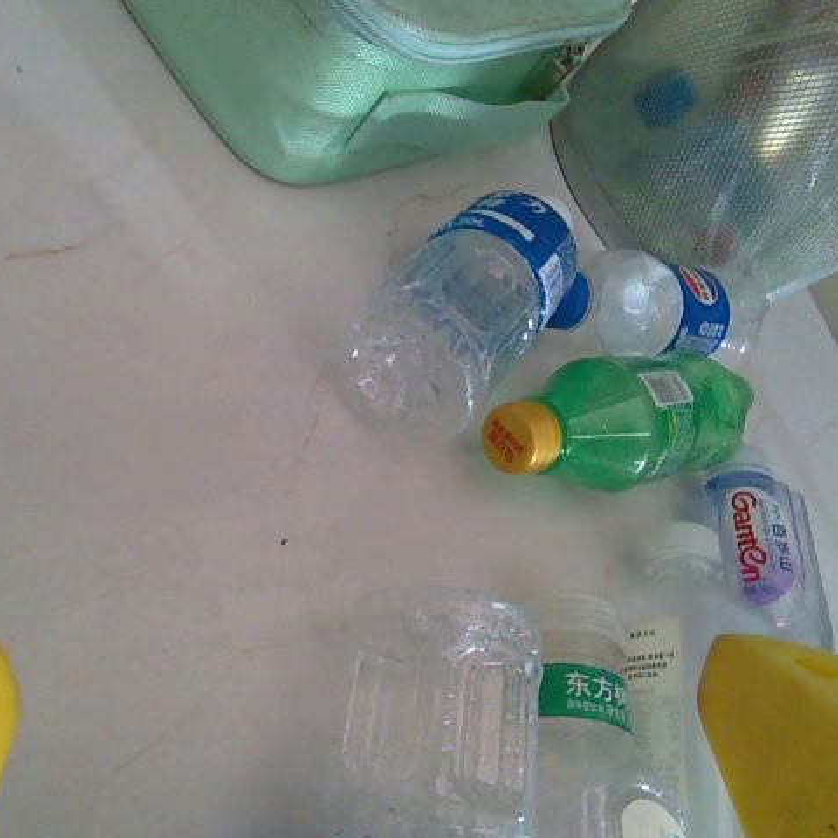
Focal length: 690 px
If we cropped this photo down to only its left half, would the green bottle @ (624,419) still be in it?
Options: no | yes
no
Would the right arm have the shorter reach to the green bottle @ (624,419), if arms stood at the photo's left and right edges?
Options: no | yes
yes
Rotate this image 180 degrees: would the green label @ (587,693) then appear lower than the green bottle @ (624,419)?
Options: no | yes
no
